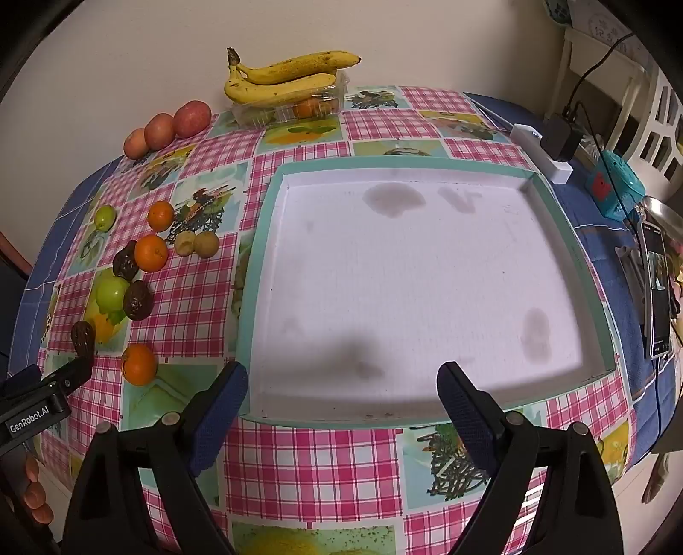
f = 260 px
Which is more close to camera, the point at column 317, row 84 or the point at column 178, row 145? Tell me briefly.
The point at column 317, row 84 is closer.

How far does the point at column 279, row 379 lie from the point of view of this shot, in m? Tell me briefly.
Around 0.176m.

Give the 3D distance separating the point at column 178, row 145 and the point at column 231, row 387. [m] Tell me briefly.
About 0.517m apart.

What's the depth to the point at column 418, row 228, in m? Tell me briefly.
Around 0.226m.

